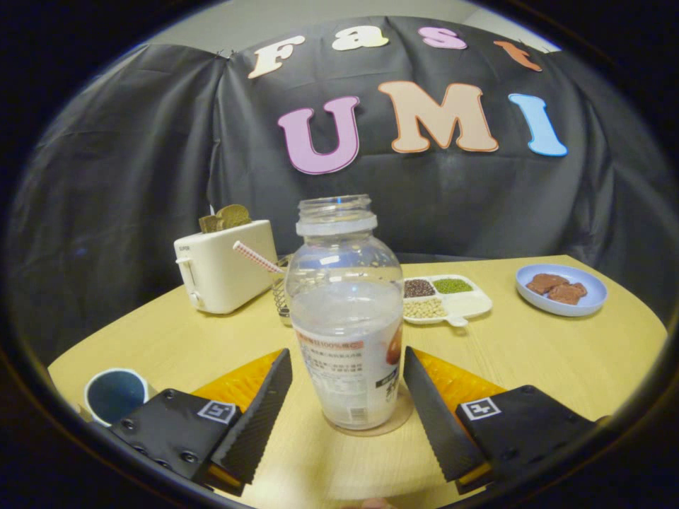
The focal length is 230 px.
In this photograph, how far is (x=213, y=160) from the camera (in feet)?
2.800

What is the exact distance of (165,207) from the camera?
72.1 cm

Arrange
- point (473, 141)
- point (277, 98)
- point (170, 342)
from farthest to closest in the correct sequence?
point (277, 98) → point (473, 141) → point (170, 342)

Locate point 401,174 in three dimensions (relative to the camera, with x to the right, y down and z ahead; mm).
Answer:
(180, -273, 636)

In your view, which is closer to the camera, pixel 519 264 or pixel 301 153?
pixel 519 264

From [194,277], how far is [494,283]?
53.5 cm

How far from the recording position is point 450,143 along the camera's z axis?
0.549 meters

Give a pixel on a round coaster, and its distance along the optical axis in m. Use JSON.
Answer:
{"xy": [399, 423], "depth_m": 0.133}

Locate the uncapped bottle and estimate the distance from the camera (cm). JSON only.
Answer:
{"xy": [349, 311], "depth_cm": 9.5}

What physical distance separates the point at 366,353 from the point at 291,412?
0.470 ft

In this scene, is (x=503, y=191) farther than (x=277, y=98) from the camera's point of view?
No

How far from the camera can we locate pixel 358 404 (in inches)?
4.39

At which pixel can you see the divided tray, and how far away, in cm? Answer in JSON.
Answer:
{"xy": [460, 304], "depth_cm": 27.7}

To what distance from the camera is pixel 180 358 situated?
24.6 cm

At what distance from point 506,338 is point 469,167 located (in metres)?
0.559

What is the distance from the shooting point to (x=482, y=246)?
599 millimetres

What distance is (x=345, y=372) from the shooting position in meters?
0.101

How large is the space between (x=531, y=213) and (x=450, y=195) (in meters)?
0.268

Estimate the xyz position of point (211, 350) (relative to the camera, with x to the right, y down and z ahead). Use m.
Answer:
(-0.183, 0.153, 0.266)

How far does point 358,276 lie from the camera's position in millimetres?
99

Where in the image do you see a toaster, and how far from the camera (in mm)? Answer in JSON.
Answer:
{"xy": [223, 272], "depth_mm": 366}
